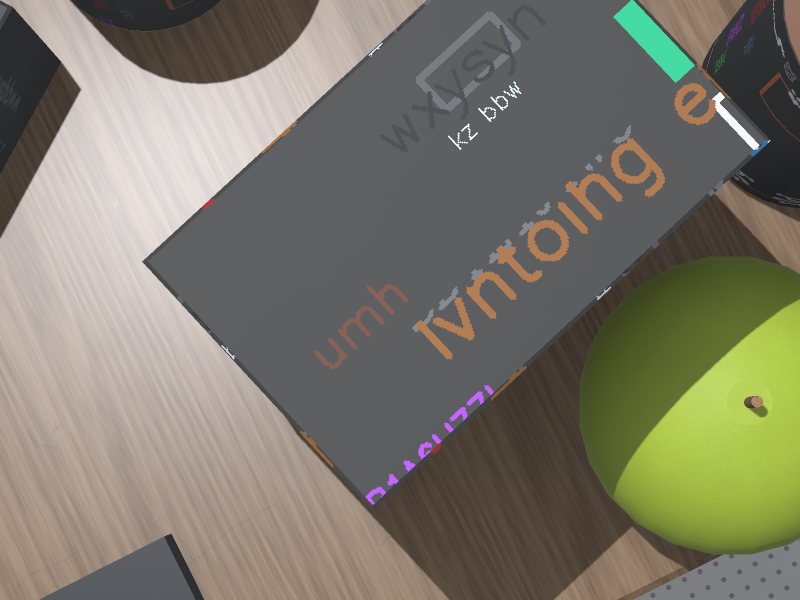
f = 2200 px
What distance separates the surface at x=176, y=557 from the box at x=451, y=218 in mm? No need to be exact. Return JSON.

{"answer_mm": 170}

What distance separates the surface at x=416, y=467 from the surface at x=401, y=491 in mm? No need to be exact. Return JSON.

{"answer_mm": 156}

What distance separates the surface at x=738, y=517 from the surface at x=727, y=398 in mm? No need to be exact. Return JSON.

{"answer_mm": 28}

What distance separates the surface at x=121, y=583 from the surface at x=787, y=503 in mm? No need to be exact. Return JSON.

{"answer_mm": 159}

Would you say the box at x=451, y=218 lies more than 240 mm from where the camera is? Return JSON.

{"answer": true}

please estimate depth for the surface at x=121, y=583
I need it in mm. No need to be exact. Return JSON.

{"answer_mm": 526}

